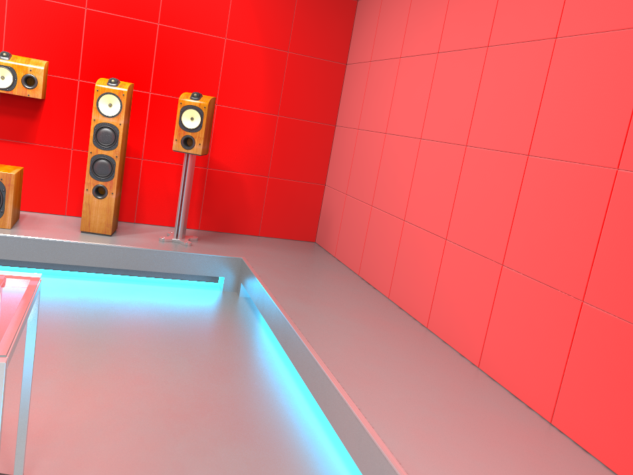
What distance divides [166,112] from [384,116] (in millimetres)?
1665

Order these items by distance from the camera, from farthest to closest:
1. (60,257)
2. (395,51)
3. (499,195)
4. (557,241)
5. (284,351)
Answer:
(395,51) > (60,257) > (284,351) > (499,195) > (557,241)

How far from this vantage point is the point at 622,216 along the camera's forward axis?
2081mm

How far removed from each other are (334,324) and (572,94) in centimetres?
153

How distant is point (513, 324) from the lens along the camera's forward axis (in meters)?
2.56

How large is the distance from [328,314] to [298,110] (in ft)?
7.08

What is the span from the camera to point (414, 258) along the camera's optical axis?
11.3 feet

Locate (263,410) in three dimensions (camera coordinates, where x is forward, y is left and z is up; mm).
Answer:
(2529, 227, -739)

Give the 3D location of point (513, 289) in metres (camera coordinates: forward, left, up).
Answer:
(2.59, -0.86, -0.23)

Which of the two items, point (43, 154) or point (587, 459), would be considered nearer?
point (587, 459)

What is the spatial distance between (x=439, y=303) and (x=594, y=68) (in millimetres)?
1384

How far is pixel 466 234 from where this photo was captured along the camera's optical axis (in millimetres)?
2967

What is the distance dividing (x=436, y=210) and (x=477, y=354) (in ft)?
2.78

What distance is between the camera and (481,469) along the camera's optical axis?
74.1 inches

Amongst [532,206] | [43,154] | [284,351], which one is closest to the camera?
[532,206]

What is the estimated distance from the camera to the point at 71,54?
417 centimetres

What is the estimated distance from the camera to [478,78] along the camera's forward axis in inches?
118

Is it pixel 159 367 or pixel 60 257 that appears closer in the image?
pixel 159 367

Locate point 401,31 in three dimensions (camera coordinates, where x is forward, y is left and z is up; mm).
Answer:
(3906, -562, 1365)

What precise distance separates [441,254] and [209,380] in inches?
54.0

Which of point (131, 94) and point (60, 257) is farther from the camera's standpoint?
point (131, 94)

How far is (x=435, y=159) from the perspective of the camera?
3.33 meters

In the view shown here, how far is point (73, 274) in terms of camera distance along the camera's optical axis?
3.88 m
